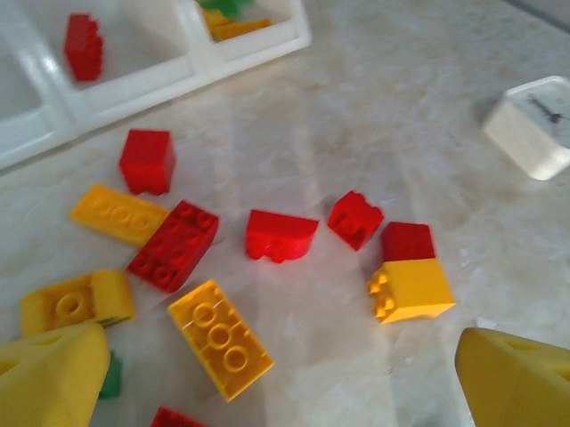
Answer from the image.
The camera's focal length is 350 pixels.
Suppose the yellow cube at (411,289) was accidentally set down in the loose bricks's spot. To return it, should it go left or right in this view?
Answer: right
After rotating the image 180 degrees, does the loose bricks appear to the left of the yellow cube at (411,289)?
Answer: no
